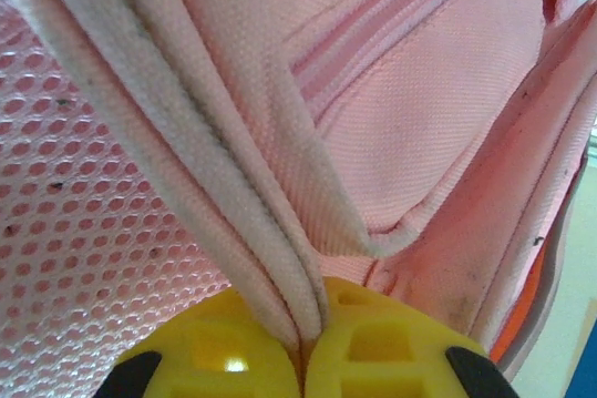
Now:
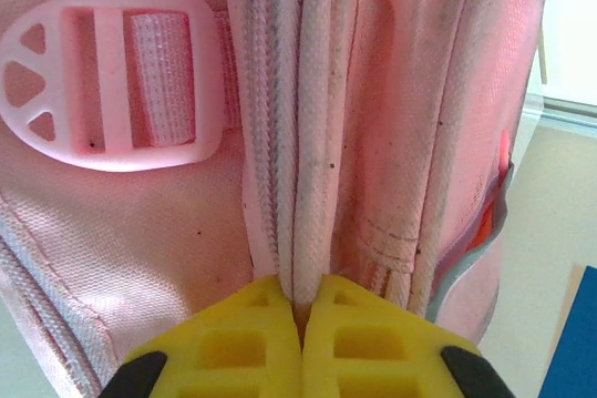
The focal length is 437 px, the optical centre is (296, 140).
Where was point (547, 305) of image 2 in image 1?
[563, 337]
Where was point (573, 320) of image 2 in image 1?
[588, 354]
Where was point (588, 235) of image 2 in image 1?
out of view
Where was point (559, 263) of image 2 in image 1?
[577, 295]
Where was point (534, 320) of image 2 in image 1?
[549, 351]
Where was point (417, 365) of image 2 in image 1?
on the gripper
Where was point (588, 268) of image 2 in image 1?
out of view
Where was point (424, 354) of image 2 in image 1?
on the gripper
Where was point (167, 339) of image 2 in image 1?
on the gripper
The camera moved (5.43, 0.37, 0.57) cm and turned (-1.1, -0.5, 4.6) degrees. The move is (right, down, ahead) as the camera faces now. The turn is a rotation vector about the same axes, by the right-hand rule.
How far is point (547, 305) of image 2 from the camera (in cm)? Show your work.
In image 1: (563, 337)
Lens distortion: small
Without the rotation = (563, 337) rotated by (1.1, 0.5, -4.6) degrees = (581, 306)
Parallax in x = 581 − 547 = 34 px
Pixels from centre = 581 − 296 = 285 px
Depth = (focal length × move right − pixels from centre × move ahead) / parallax = (437 × 5.43 − 285 × 0.57) / 34 = (2372.91 − 162.45) / 34 = 2210.46 / 34 = 65.0 cm
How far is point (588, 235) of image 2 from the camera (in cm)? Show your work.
In image 1: out of view, so can't triangulate
Depth by eye ≈ 65.9 cm
